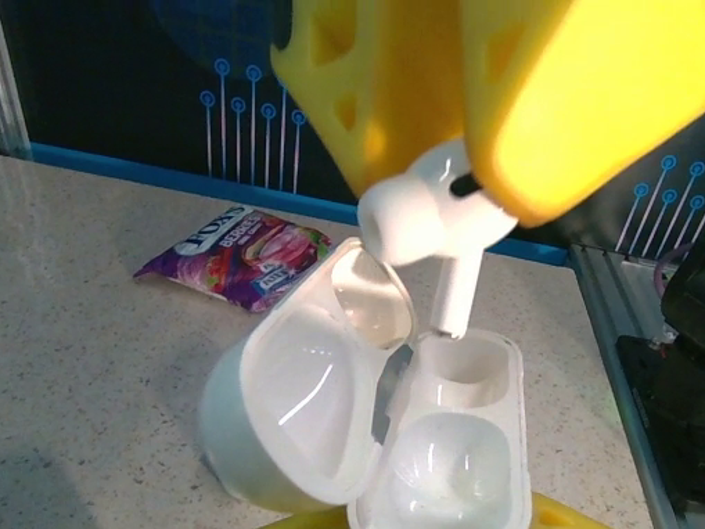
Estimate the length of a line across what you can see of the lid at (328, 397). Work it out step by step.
True span ≈ 2.1 cm
Endpoints: (258, 326), (378, 448)
Apparent span = √((378 − 258)² + (448 − 326)²) = 171 px
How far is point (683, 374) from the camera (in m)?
0.41
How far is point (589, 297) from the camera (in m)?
0.59
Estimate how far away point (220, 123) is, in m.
0.65
